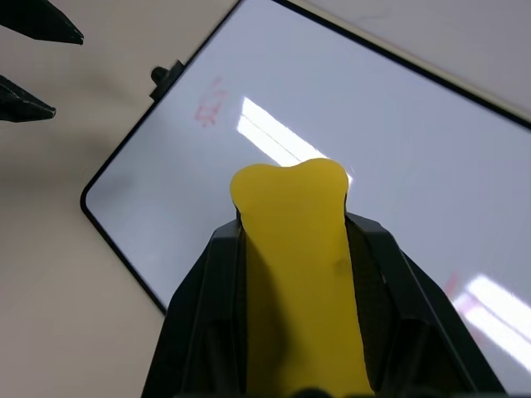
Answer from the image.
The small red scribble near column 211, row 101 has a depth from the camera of 0.214 m.
